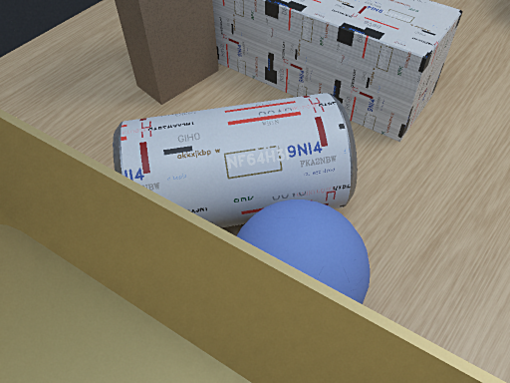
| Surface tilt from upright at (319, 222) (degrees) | 74 |
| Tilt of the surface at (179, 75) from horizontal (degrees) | 90 |
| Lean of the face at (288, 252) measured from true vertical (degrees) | 68 |
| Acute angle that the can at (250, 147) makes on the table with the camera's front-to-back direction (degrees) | 80 |
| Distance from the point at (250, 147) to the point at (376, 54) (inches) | 4.3 |
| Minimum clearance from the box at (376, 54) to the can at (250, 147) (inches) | 1.5 |
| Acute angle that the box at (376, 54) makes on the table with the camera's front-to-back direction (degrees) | 54 |
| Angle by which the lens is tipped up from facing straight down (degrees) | 38 |
